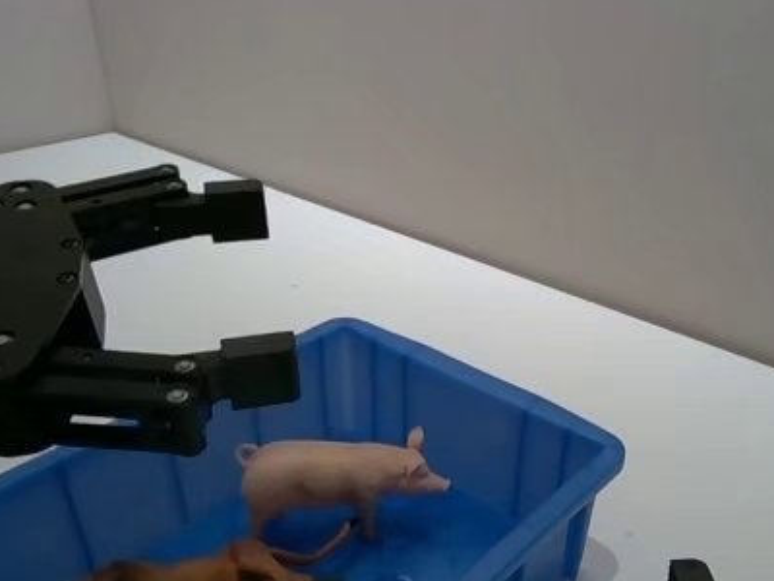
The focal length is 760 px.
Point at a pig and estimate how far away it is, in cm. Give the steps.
Location: (289, 473)
Opposite edges: (246, 498), (443, 478)
Size in the image = sqrt((443 - 246)^2 + (498 - 478)^2) = 198 px
Real size ≈ 8.9 cm
Depth = focal length * real size / size in the image = 760 * 8.9 / 198 = 34.2 cm
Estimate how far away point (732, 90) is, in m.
0.471
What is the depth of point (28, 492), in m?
0.294
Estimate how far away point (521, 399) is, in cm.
35.4
